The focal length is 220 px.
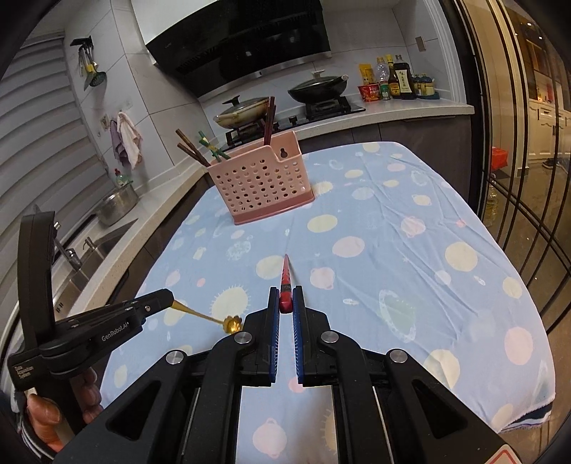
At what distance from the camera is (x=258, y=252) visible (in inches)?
14.85

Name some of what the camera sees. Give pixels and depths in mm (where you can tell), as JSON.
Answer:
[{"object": "sink", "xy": [99, 245], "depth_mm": 707}, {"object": "metal pot", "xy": [118, 205], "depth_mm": 779}, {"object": "small gold spoon", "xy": [214, 318], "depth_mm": 287}, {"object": "red chopstick", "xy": [286, 282]}]

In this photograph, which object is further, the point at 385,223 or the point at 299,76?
the point at 299,76

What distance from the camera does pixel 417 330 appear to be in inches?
7.40

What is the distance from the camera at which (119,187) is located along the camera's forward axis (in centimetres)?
99.6

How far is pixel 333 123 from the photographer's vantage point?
771 mm

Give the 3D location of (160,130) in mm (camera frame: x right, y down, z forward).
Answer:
(-605, -522, 834)

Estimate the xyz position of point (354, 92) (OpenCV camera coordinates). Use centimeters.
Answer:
(42.6, -93.0, 112.6)

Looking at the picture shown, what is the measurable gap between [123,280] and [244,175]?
41.4 centimetres

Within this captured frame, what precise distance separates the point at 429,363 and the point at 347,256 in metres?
0.18

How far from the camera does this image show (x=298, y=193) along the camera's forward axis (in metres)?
0.45

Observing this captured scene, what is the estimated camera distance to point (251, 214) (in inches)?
18.32

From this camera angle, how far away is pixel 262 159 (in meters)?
0.39

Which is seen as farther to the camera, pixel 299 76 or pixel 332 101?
pixel 299 76

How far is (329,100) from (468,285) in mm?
1083

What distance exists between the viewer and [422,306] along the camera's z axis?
206mm

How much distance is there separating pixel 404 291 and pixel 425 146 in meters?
0.87

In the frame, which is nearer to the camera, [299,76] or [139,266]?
[139,266]
